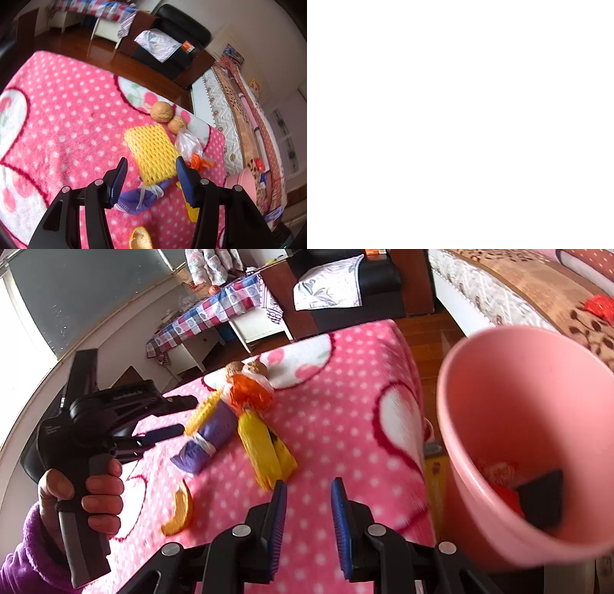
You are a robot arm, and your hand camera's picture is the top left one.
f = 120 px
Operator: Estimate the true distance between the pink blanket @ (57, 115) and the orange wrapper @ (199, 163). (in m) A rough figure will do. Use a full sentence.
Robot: The straight-line distance between the pink blanket @ (57, 115) and the orange wrapper @ (199, 163) is 0.21 m.
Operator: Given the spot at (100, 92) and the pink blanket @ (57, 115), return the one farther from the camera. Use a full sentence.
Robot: Ranking the spot at (100, 92) and the pink blanket @ (57, 115) by depth, the farther comes out as the spot at (100, 92).
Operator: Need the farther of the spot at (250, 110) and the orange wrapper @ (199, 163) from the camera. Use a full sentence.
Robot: From the camera's viewpoint, the farther of the spot at (250, 110) and the orange wrapper @ (199, 163) is the spot at (250, 110).
